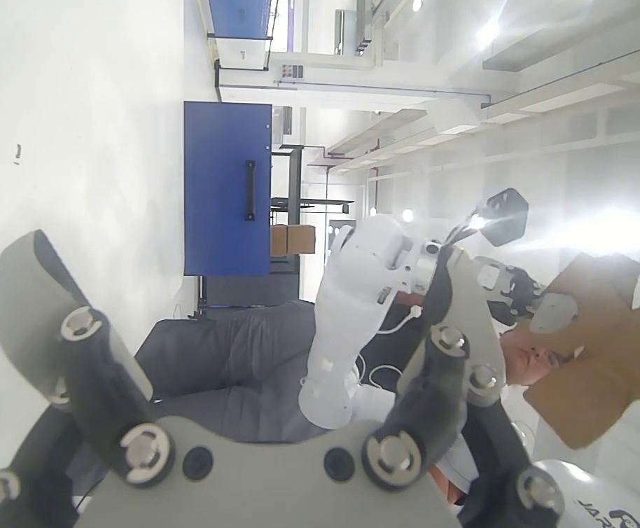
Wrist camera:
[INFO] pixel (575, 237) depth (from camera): 458.0 centimetres
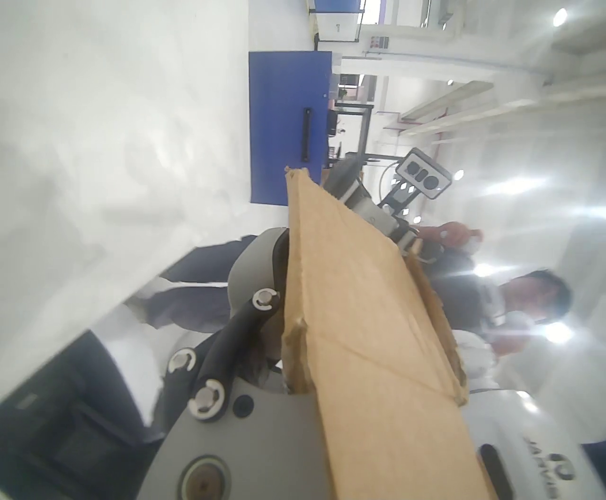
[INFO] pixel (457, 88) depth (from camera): 489.3 centimetres
